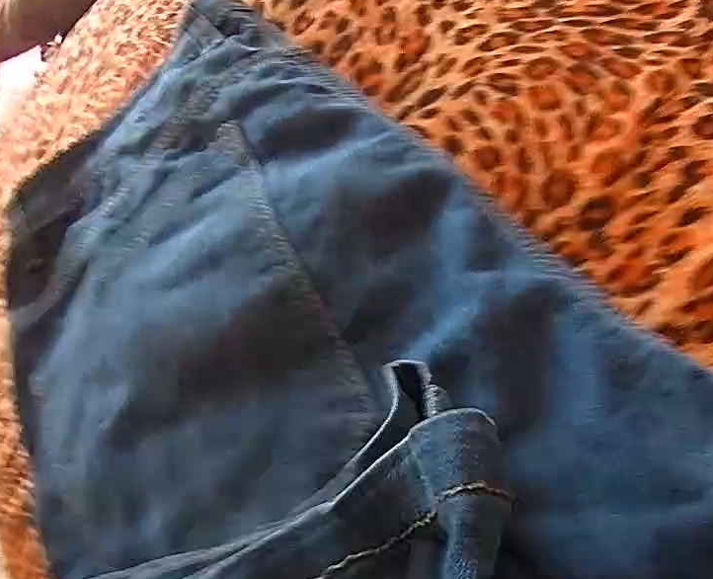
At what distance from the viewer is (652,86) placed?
16.9 centimetres

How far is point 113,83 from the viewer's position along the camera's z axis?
376 mm

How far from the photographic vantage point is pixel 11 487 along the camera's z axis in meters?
0.274

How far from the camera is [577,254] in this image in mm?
164

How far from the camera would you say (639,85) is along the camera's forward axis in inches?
6.75

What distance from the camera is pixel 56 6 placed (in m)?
0.629
